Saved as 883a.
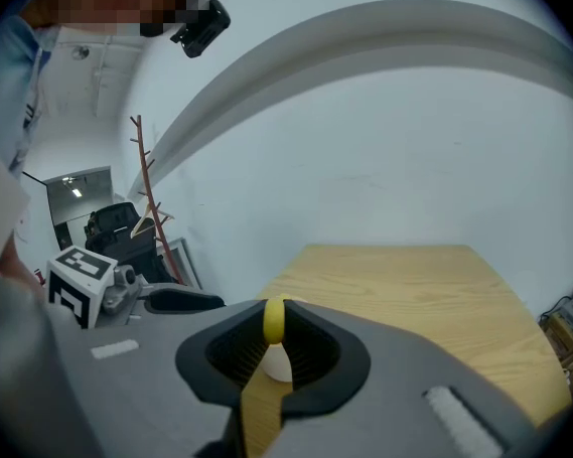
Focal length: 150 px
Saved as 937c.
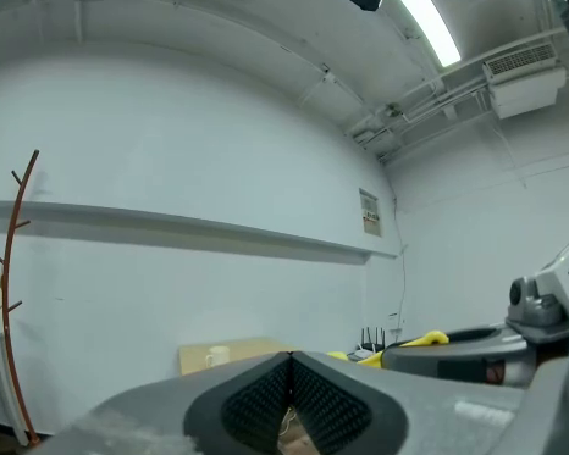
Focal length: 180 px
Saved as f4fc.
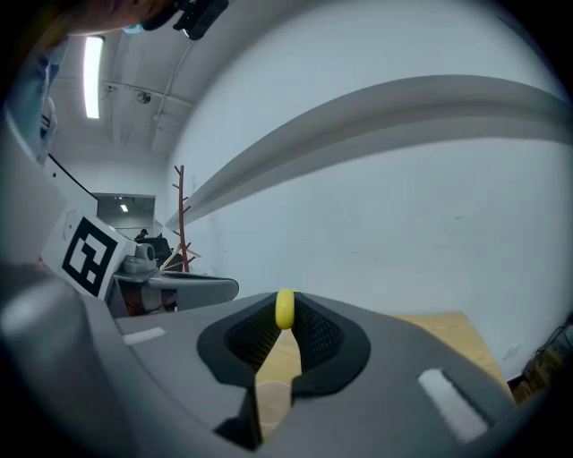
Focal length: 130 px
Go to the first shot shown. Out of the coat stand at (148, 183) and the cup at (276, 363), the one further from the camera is the coat stand.
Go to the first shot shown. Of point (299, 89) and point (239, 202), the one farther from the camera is point (239, 202).
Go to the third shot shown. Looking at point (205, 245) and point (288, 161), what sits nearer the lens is point (288, 161).
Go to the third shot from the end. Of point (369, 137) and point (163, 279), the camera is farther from point (163, 279).
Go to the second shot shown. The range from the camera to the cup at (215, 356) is 57.7cm.
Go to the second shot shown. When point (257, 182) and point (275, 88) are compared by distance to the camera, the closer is point (257, 182).
